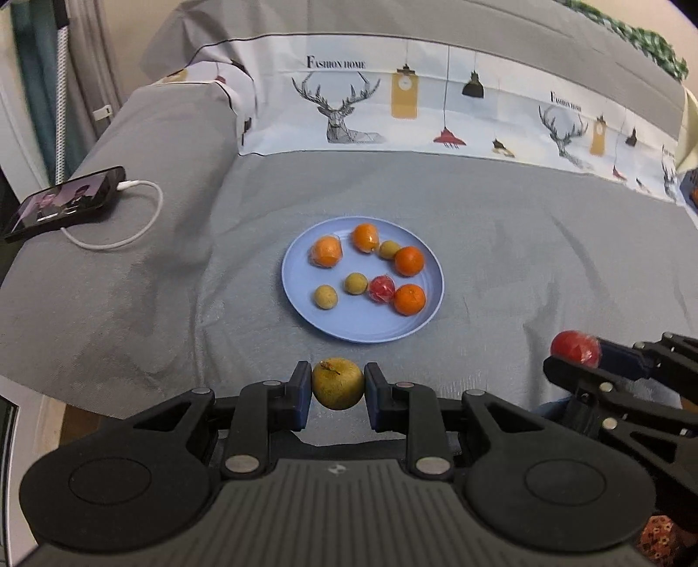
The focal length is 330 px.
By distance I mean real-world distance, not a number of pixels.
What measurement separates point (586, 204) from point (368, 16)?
2.098 feet

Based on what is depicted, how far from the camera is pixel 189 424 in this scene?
73mm

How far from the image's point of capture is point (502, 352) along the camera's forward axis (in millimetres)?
353

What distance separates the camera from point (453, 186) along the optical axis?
553mm

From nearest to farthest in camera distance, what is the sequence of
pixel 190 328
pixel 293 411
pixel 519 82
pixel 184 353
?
pixel 293 411 → pixel 184 353 → pixel 190 328 → pixel 519 82

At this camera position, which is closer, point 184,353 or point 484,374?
point 184,353

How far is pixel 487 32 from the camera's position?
0.513 meters

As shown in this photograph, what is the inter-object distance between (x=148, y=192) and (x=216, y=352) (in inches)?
7.31

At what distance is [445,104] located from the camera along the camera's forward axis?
2.103 feet

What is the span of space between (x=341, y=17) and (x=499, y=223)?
1.777 ft

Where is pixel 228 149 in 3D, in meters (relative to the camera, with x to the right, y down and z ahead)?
(-0.182, -0.231, 0.473)

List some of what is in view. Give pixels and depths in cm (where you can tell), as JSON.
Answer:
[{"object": "grey cover", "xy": [524, 262], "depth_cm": 44.5}, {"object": "white cable", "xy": [161, 199]}, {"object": "yellow-green fruit", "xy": [337, 384], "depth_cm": 12.4}, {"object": "phone", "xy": [61, 205]}, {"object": "blue plate", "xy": [349, 325], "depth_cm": 37.0}]

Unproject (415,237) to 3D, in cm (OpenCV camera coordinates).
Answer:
(10.4, -7.4, 43.2)

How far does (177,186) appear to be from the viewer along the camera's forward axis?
0.322 m

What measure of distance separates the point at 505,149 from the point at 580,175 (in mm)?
232

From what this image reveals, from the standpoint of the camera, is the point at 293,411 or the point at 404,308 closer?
the point at 293,411

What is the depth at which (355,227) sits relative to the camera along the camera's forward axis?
438mm

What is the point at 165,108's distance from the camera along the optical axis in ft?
1.258
